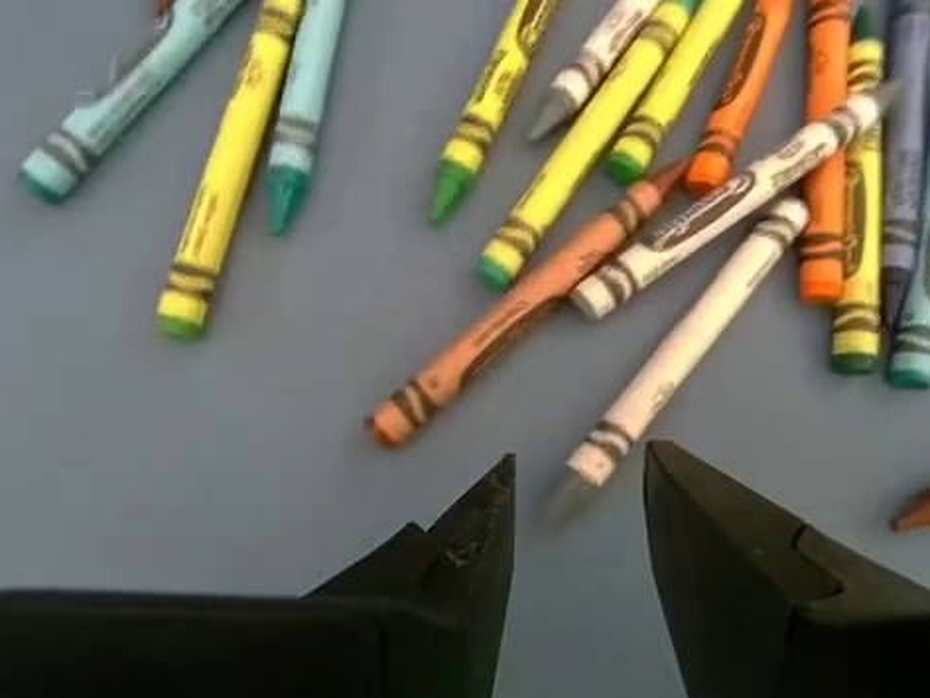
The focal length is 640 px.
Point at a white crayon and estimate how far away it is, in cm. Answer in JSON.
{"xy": [694, 334], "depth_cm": 13.6}
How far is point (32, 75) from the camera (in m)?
0.14
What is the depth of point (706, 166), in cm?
14.2
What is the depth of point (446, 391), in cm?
12.7
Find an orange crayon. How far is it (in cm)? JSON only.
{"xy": [708, 176], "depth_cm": 14.1}
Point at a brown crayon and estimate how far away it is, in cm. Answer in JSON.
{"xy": [397, 417], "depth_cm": 12.5}
